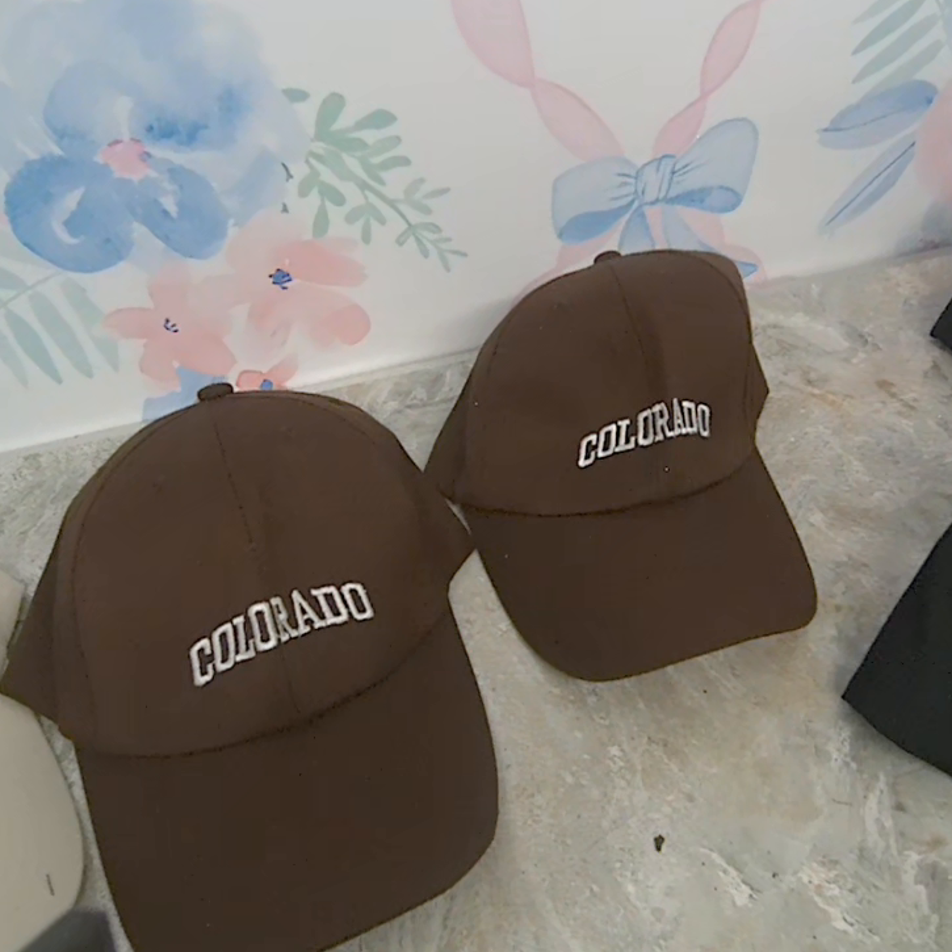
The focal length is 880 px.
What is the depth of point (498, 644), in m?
0.419
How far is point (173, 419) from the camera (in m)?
0.390
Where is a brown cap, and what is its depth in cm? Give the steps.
Position in the image: (599, 465)
Endpoints: (560, 276), (655, 667)
Size in pixels = sqrt((655 - 560)^2 + (667 - 276)^2) = 402 px
True size ≈ 19.1 cm
Distance from the camera = focal length * true size / size in pixels = 880 * 19.1 / 402 = 41.8 cm
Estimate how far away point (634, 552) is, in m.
0.416
